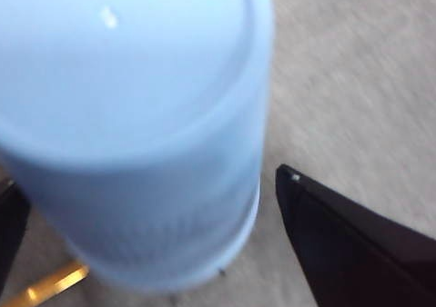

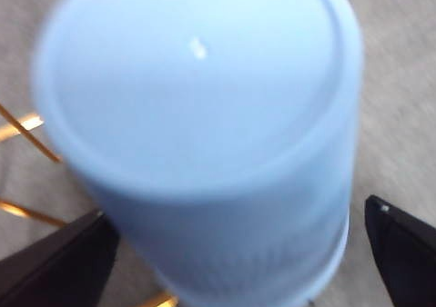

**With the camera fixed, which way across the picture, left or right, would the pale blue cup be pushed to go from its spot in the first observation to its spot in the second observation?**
Right.

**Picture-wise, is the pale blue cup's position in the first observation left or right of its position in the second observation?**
Left.

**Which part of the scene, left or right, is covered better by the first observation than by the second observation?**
Right.

